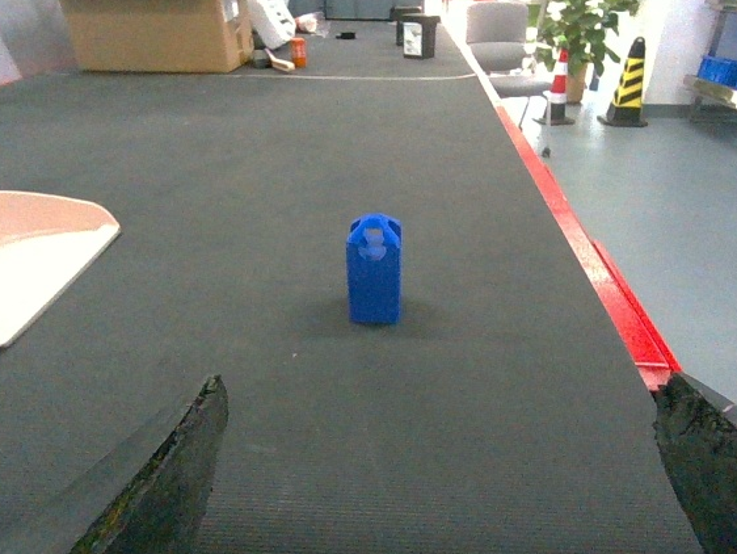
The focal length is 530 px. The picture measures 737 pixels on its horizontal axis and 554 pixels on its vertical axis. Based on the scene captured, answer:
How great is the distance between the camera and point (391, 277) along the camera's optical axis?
443 mm

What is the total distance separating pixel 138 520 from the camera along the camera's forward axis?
7.3 centimetres

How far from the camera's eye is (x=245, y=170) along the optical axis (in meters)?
0.857

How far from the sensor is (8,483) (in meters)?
0.345

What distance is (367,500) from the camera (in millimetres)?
328

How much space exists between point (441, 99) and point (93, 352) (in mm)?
1026

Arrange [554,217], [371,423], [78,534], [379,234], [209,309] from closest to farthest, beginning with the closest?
1. [78,534]
2. [371,423]
3. [379,234]
4. [209,309]
5. [554,217]

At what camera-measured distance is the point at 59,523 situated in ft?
0.217

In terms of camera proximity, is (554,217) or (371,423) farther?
(554,217)

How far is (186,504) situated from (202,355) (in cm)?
37.8

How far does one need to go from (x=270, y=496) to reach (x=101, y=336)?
240 mm

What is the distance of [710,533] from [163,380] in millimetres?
405

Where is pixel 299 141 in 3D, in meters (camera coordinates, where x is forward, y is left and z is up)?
(0.982, 0.127, 0.252)

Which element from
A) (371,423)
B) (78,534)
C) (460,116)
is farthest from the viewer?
(460,116)

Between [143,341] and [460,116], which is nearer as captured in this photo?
[143,341]

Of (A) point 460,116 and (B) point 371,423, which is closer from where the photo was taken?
(B) point 371,423

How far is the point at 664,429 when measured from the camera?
0.094 m

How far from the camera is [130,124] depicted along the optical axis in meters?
1.111

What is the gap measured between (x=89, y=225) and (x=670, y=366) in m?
0.639

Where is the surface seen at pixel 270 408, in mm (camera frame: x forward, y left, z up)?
(392, 72, -98)

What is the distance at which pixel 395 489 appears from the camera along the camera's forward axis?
333mm

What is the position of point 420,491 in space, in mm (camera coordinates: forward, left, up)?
(331, -33, -136)

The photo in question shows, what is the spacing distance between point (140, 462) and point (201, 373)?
1.210 ft
